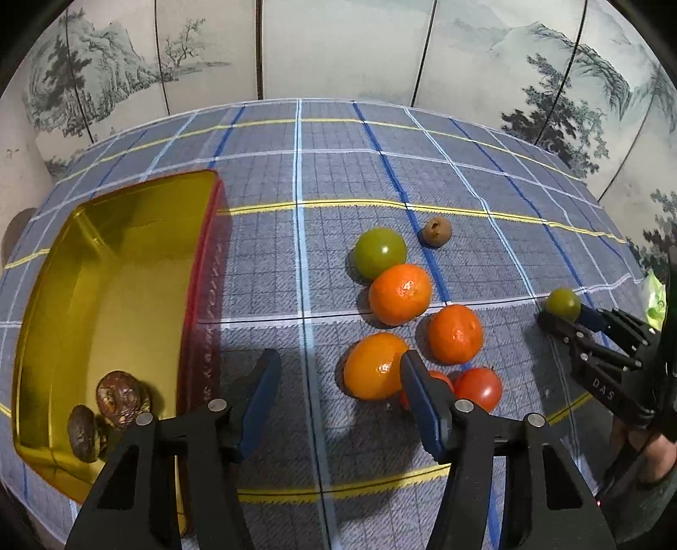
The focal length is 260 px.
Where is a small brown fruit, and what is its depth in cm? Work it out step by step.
Location: (435, 232)
Edges: (426, 222), (446, 243)
Size in pixels = sqrt((446 - 426)^2 + (243 - 222)^2) = 29 px
Physical size: about 2.3 cm
Depth = focal length * physical size / size in pixels = 260 * 2.3 / 29 = 20.6 cm
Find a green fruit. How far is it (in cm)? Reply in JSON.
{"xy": [380, 253], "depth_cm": 16.2}
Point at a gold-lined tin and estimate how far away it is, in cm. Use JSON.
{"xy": [127, 275], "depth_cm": 16.9}
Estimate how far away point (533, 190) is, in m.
0.32
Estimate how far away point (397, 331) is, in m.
0.17
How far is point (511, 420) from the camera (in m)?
0.06
